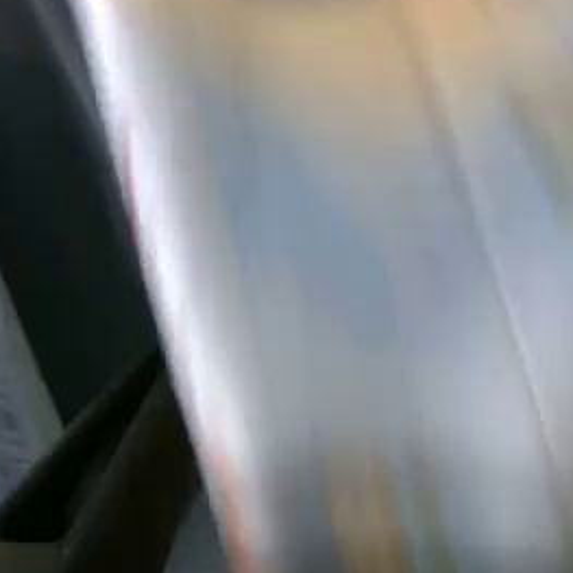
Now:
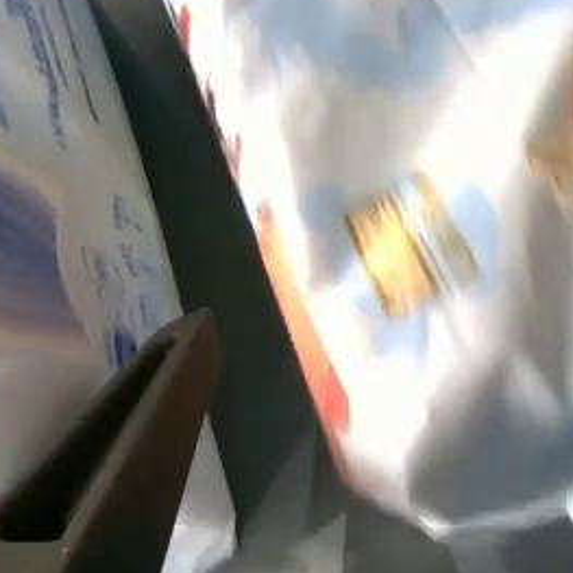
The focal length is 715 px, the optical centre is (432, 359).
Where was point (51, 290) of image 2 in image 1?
out of view
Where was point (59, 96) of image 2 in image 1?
out of view
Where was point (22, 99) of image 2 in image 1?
out of view
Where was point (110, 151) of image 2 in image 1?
out of view
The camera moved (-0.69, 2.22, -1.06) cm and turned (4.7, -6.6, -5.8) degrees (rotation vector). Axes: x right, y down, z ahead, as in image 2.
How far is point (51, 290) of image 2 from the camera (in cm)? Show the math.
Same point in image 1: out of view, so can't triangulate
Estimated depth ≈ 11.6 cm
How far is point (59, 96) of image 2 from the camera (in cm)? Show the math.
Same point in image 1: out of view, so can't triangulate
Estimated depth ≈ 14.1 cm
